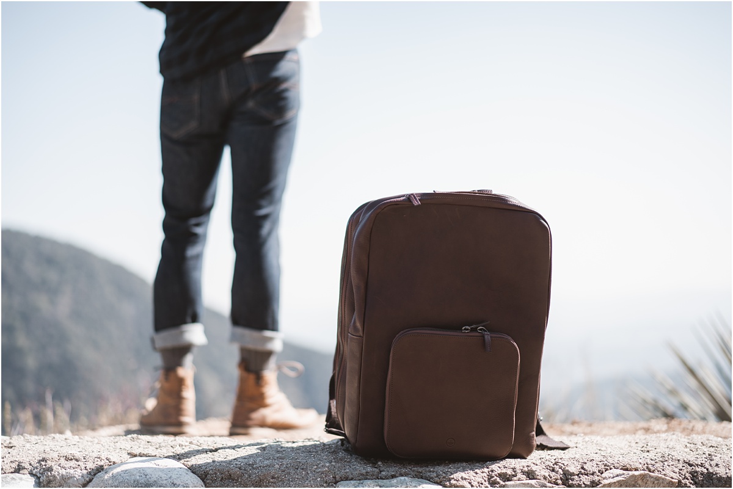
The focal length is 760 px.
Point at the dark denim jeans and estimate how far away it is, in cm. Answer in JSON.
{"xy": [256, 192], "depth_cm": 188.2}
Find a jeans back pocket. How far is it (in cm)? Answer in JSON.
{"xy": [180, 107], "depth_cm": 193.6}
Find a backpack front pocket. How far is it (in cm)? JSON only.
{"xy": [451, 394], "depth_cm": 141.0}
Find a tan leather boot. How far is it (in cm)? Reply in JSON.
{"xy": [265, 405], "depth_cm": 188.5}
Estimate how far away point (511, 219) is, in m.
1.445
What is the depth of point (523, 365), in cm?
144.6
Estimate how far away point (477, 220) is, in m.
1.440
